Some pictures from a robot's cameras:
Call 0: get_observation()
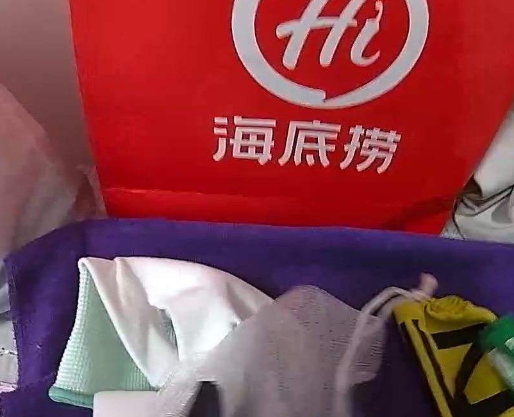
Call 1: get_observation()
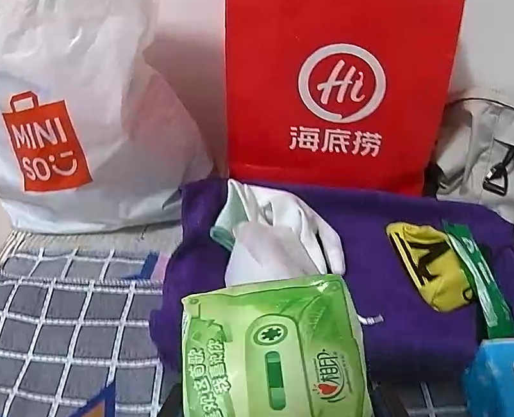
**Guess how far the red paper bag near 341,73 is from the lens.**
367 millimetres

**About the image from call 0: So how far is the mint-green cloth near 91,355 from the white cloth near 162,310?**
36 millimetres

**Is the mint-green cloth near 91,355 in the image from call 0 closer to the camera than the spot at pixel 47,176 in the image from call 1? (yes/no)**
yes

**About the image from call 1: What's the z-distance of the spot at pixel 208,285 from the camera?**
326 millimetres

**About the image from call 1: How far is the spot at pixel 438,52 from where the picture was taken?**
344 millimetres

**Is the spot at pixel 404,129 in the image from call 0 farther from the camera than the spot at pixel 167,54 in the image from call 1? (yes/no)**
no

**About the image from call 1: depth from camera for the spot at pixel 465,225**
375 millimetres

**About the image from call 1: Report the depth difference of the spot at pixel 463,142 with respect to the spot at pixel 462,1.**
114 millimetres

